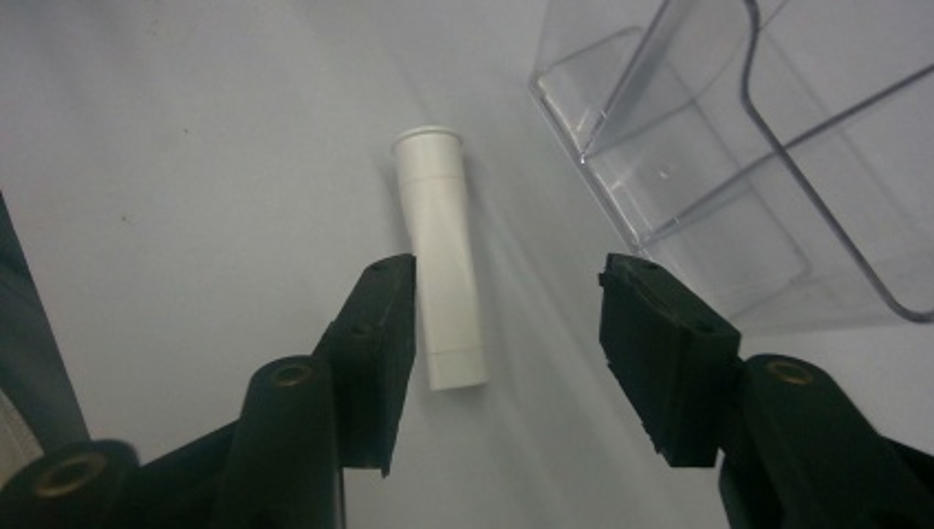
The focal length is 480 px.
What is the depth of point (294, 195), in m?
0.19
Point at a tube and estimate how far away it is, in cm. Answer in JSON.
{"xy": [441, 258], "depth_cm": 15.9}
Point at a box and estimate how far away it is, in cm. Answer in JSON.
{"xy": [761, 166], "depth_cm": 19.0}
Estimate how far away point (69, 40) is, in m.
0.20
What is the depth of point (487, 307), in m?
0.18
